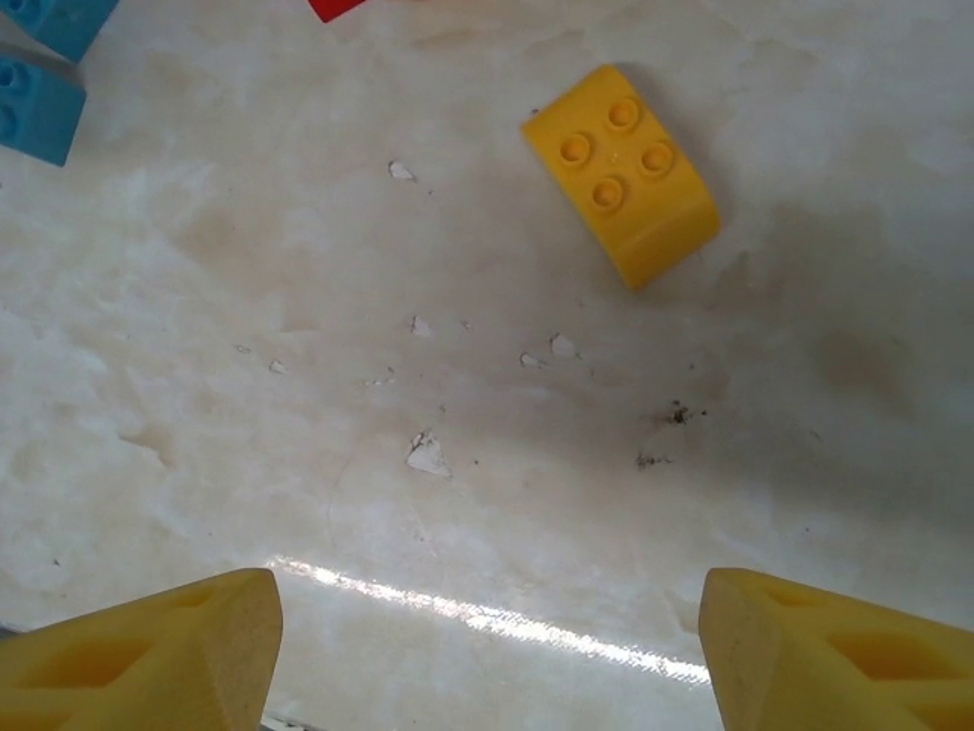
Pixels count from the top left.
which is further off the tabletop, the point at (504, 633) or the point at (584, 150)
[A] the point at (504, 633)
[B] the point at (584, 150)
B
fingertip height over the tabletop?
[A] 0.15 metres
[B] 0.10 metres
B
